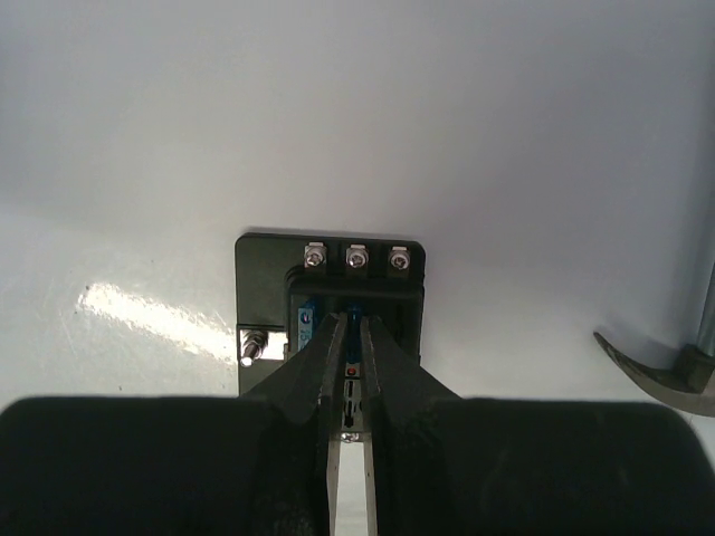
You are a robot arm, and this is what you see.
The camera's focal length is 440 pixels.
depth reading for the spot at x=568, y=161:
15.2 centimeters
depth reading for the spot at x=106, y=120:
15.0 centimeters
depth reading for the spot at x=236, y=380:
17.8 centimeters
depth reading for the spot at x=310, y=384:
8.5 centimeters
